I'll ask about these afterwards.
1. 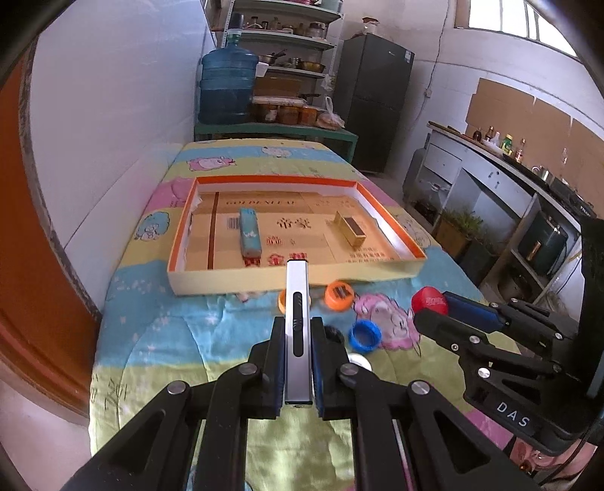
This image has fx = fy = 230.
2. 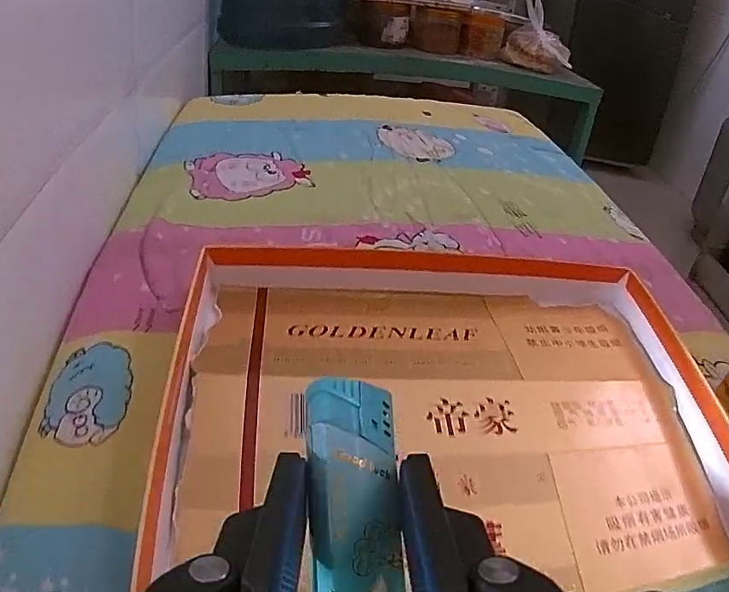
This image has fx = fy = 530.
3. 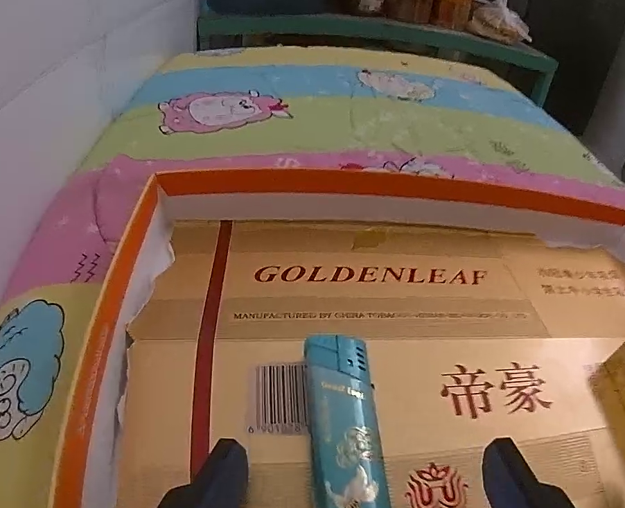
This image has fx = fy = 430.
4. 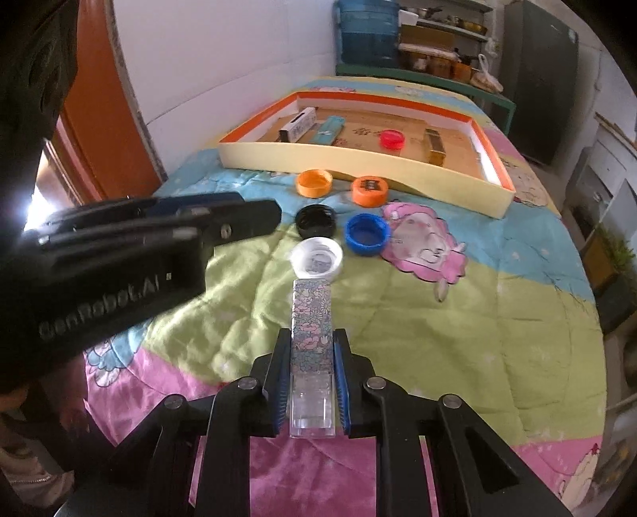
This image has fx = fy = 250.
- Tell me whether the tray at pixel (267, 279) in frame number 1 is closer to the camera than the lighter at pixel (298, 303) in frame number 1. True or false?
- False.
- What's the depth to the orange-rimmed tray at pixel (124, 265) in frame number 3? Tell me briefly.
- 6.4in or so.
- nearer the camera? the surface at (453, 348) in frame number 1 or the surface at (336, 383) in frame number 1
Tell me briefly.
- The surface at (336, 383) in frame number 1, I think.
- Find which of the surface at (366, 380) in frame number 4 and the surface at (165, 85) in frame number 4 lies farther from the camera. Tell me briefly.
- It's the surface at (165, 85) in frame number 4.
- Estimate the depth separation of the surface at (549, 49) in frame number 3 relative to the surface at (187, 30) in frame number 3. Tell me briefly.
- 36.7in, approximately.
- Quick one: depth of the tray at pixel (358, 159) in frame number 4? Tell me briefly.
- Its depth is about 7.6in.
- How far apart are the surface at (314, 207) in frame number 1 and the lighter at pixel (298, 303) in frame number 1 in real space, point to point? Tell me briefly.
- Estimated: 11.0in.
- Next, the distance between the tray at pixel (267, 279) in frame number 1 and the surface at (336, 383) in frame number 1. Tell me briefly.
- Looks like 6.2in.
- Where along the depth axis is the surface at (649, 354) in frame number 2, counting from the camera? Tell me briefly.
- 12.6in or so.
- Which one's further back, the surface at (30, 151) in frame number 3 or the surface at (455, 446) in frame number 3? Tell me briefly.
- That's the surface at (30, 151) in frame number 3.
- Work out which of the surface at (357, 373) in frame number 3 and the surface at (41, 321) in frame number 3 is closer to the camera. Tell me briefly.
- The surface at (357, 373) in frame number 3, by the look of it.
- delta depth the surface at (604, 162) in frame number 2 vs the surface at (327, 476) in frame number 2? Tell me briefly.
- Something like 80.2in.
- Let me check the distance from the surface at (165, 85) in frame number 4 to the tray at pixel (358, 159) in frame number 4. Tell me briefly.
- It's about 10.8in.
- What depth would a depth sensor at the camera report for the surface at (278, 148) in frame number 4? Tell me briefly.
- About 8.2in from the camera.
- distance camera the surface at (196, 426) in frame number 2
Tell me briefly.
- 9.4in.
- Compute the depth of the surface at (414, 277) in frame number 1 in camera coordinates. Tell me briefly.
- Maybe 11.4in.
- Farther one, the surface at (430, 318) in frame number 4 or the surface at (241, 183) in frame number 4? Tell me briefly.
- Looks like the surface at (241, 183) in frame number 4.
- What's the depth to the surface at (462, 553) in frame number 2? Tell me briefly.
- Approximately 3.0in.
